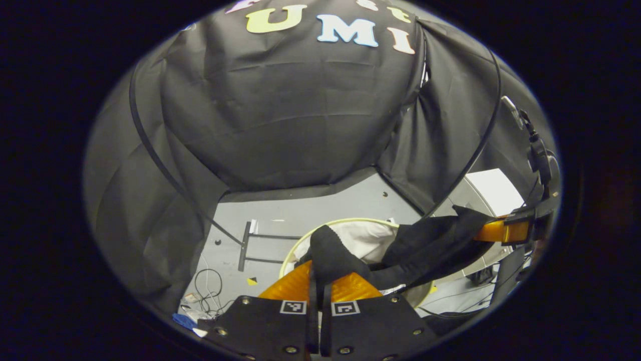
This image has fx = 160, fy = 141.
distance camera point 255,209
Estimated at 84.2 cm.
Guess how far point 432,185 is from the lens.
I'd say 87.1 cm.
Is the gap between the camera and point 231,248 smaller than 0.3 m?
No
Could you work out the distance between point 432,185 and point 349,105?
Roughly 78.4 cm.
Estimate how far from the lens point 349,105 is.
Point 349,105 sits about 59.9 cm away.
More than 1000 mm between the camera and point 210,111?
No
